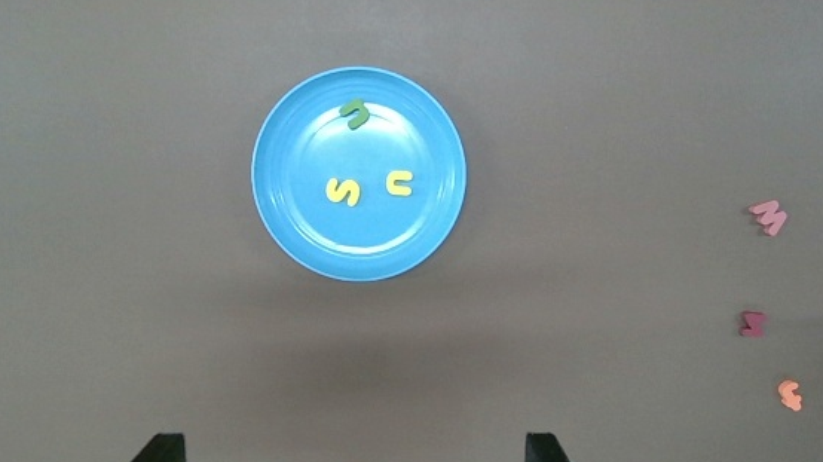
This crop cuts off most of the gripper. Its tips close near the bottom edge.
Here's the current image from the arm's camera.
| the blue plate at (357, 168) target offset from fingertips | 3 cm to the left, 8 cm up, 39 cm forward. |
